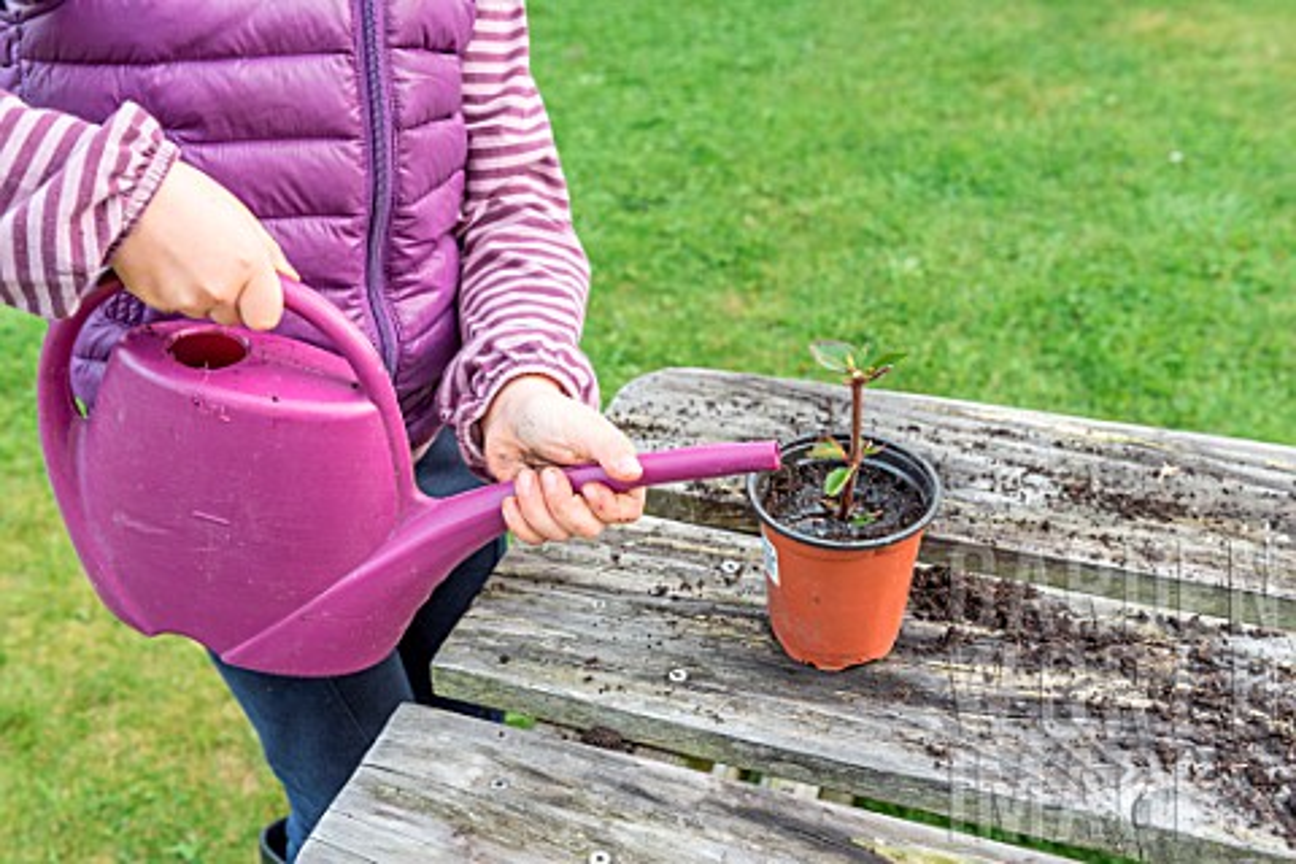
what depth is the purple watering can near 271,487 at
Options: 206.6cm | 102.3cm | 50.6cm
102.3cm
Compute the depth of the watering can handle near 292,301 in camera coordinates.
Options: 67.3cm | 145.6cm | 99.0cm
99.0cm
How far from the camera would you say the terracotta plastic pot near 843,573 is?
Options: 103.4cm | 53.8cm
103.4cm
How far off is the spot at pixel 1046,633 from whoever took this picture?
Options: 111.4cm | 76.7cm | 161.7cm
111.4cm
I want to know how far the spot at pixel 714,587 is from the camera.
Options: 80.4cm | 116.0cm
116.0cm
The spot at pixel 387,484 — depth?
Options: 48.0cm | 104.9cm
104.9cm
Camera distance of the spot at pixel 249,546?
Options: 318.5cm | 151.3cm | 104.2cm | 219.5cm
104.2cm
